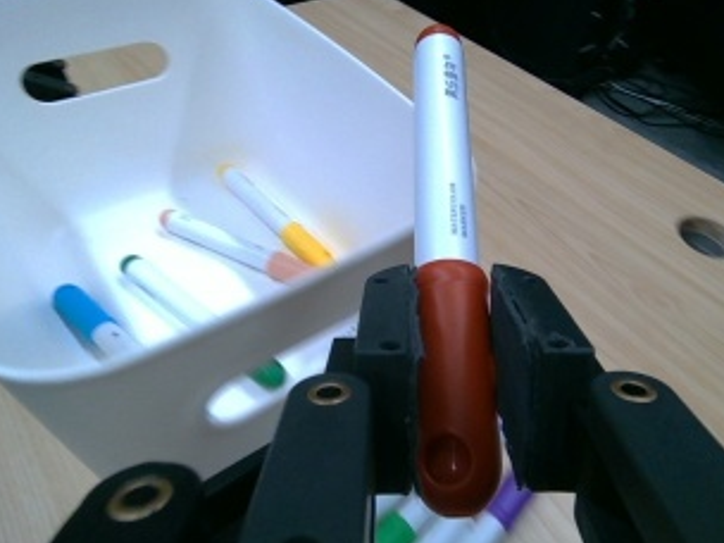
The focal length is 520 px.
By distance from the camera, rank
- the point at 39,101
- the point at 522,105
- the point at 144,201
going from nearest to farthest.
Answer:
the point at 39,101 → the point at 144,201 → the point at 522,105

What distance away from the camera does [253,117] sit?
0.372 meters

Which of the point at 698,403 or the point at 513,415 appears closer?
the point at 513,415

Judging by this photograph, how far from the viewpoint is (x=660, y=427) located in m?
0.059

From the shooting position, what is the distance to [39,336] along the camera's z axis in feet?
0.912

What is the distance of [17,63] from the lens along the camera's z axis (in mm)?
301

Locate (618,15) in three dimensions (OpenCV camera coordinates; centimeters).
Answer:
(87.7, -87.8, 168.8)

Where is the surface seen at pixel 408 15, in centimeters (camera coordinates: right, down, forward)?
(6.0, -32.2, 64.6)

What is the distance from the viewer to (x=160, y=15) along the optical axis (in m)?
0.325

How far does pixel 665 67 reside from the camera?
1.930 meters

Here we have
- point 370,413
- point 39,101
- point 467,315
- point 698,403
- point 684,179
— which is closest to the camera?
point 370,413

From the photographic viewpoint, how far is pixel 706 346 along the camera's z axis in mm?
322

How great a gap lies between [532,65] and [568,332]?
1.781 metres

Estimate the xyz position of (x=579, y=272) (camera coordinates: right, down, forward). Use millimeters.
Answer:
(159, 1, 364)

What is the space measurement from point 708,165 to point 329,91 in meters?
1.720

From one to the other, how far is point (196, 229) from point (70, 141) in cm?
9.2

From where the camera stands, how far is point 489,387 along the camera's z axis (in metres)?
0.091

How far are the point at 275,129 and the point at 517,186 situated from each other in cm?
20.3

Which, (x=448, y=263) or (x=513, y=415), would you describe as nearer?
(x=513, y=415)

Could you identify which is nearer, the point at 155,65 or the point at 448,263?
the point at 448,263

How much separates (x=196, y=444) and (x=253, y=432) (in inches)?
0.98

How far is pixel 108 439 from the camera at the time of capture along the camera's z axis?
164 mm

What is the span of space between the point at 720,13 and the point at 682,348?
5.489ft
